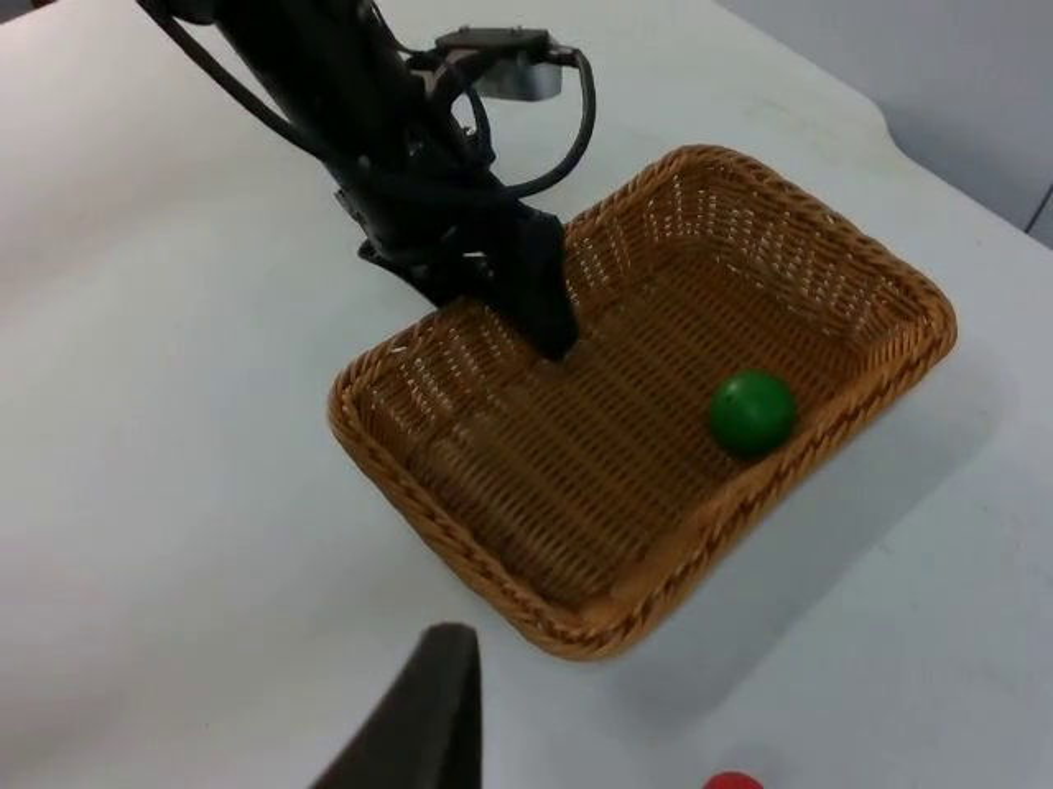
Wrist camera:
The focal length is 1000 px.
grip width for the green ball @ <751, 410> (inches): 1.7
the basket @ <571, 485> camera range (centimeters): 52.4
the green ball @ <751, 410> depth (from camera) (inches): 19.8
